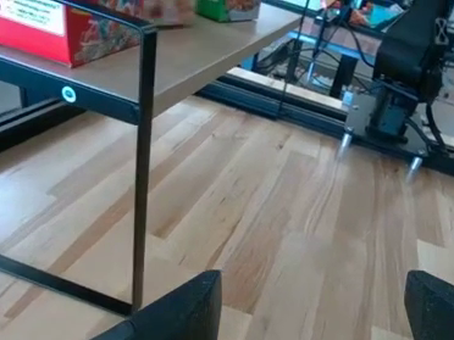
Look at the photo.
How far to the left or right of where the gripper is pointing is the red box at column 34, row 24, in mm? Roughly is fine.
126 millimeters left
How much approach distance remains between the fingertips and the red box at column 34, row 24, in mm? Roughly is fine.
Approx. 104 millimeters
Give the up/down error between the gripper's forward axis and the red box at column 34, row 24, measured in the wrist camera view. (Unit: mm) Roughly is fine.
79 millimeters up
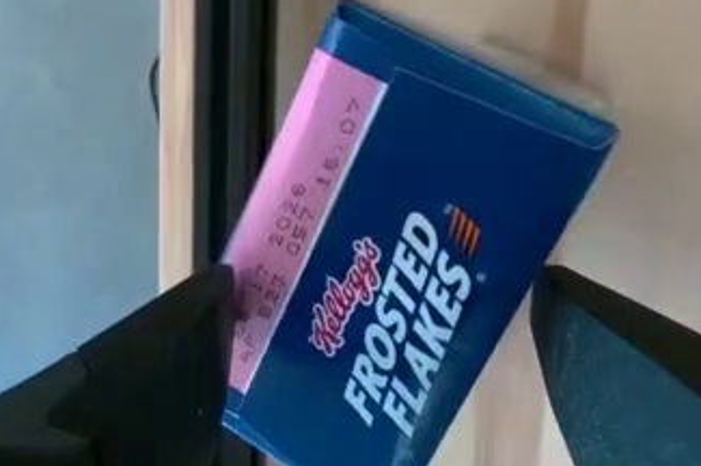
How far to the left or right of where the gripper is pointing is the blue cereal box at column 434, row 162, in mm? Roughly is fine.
5 millimeters right
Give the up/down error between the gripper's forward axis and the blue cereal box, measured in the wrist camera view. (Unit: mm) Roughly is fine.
23 millimeters up
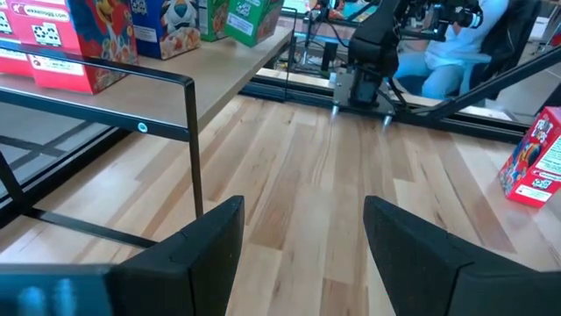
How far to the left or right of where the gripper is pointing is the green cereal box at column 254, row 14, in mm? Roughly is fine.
46 millimeters left
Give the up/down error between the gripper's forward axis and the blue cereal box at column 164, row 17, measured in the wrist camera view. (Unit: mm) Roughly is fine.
93 millimeters up
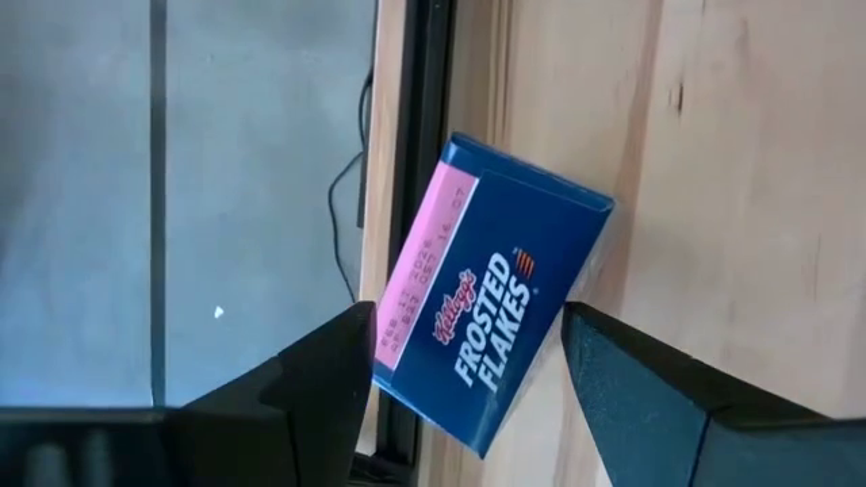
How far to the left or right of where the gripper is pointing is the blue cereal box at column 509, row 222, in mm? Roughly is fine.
8 millimeters right
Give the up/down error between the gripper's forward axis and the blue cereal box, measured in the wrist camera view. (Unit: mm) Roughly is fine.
24 millimeters up
